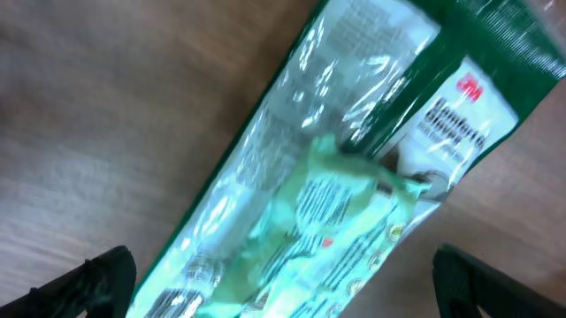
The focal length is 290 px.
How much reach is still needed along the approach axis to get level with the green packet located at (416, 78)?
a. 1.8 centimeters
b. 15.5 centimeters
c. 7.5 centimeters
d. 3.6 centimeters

c.

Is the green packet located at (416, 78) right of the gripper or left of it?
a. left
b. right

b.

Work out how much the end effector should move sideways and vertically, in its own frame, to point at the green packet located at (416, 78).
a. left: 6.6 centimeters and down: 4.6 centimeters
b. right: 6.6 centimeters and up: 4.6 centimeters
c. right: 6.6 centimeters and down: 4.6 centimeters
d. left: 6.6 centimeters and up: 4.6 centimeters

b.

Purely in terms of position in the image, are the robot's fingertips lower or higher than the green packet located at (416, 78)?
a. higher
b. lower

b.

